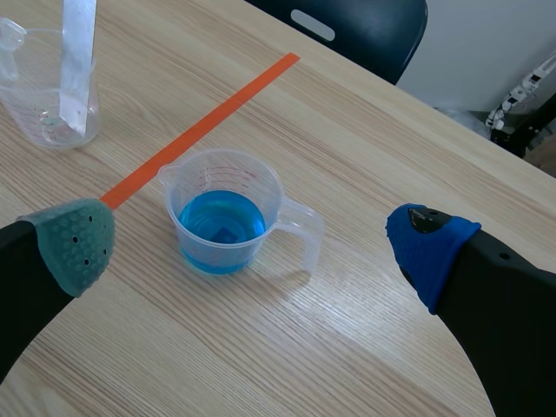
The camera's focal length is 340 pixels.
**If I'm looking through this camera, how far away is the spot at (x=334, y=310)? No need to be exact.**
Around 32 cm.

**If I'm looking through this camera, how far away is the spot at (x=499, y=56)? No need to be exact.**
Around 139 cm.

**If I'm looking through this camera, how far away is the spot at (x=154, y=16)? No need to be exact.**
Around 50 cm.

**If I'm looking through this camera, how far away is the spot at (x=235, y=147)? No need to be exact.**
Around 40 cm.

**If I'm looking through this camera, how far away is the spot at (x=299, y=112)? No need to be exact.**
Around 46 cm.

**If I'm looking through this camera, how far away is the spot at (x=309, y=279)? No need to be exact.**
Around 34 cm.

